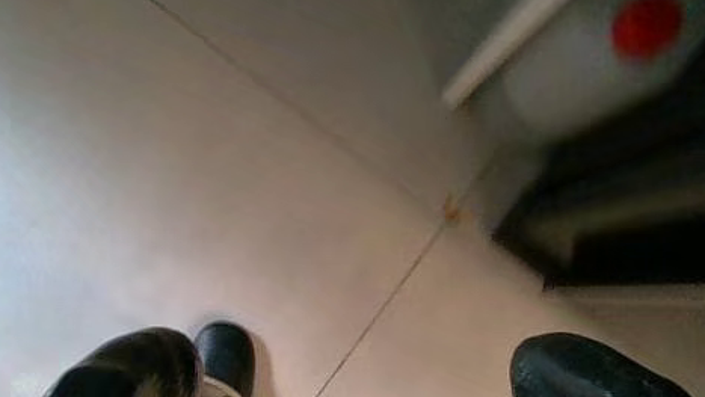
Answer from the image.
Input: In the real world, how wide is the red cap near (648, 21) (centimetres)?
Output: Approximately 5.7 centimetres.
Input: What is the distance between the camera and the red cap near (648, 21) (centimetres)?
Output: Approximately 43.9 centimetres.
